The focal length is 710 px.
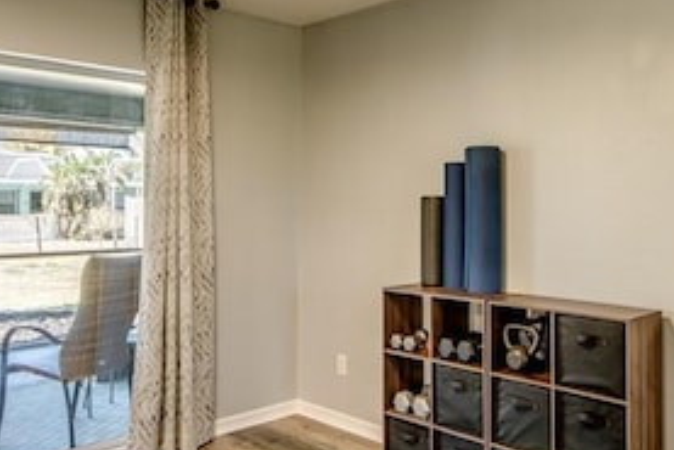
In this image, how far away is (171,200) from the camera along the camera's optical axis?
3.81m

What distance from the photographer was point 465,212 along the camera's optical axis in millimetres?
3422

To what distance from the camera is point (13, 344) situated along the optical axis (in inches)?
143

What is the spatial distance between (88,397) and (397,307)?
5.59 feet

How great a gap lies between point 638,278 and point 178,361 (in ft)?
7.64

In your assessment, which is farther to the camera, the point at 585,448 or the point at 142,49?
the point at 142,49

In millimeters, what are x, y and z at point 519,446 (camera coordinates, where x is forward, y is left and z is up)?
(3066, -765, -913)

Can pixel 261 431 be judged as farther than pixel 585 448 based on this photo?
Yes

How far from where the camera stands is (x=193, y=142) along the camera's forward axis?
3.90m

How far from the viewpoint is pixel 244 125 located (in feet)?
14.0

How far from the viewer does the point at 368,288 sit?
4.17 metres

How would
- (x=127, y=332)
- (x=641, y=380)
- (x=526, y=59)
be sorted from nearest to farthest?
1. (x=641, y=380)
2. (x=526, y=59)
3. (x=127, y=332)

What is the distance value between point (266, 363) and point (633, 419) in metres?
2.34

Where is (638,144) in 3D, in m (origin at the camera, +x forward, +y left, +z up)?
(2.94, -1.26, 0.34)

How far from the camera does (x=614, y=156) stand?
302cm

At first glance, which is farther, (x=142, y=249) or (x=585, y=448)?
(x=142, y=249)

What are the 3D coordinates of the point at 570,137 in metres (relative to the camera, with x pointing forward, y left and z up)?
(3.17, -1.05, 0.40)

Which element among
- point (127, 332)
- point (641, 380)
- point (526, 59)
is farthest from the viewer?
point (127, 332)

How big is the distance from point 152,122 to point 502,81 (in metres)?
1.83

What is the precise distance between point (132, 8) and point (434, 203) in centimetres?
190

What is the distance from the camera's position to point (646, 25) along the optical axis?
2.87 m

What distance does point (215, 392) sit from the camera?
4191 millimetres

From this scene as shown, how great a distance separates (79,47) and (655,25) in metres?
2.72
